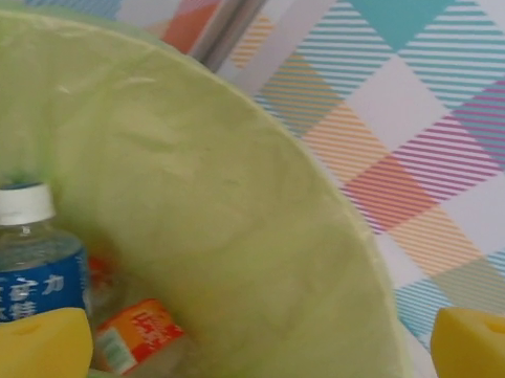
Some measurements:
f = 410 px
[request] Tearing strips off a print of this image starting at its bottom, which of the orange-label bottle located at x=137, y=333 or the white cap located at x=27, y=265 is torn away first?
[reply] the orange-label bottle
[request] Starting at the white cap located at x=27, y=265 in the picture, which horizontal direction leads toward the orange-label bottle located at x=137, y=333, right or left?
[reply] right
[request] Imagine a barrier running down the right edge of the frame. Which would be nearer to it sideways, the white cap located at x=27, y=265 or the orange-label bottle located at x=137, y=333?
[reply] the orange-label bottle
